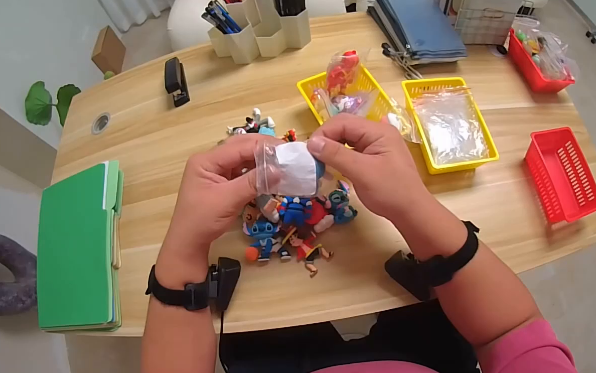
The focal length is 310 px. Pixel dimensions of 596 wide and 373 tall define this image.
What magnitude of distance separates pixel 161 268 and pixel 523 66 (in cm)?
73.7

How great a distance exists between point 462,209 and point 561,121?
1.131ft

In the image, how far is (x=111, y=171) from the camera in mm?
493

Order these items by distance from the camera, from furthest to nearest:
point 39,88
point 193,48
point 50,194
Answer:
point 39,88
point 193,48
point 50,194

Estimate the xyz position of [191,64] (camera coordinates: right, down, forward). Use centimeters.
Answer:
(-22.7, -26.4, 59.9)

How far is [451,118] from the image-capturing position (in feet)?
1.345

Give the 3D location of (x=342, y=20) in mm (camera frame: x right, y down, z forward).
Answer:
(96, -366, 604)

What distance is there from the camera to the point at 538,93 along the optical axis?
1.583 ft

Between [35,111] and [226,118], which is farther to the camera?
[35,111]

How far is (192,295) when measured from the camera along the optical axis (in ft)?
1.073

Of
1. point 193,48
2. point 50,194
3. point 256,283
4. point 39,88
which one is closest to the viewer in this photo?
point 256,283

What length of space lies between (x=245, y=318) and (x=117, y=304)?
8.81 inches

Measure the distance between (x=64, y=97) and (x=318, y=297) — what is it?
123.0 cm

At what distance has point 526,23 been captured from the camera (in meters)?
0.463

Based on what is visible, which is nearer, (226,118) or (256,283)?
(256,283)

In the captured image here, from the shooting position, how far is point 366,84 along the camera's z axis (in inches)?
18.74

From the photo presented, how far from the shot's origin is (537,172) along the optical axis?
1.293 ft

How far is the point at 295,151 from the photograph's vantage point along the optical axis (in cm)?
30.6

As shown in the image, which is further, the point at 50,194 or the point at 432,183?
the point at 50,194

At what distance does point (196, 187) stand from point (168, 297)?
136mm

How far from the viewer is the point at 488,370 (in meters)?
0.271

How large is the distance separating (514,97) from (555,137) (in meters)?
0.126

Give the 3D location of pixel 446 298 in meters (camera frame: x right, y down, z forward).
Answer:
(0.181, 0.133, 0.327)
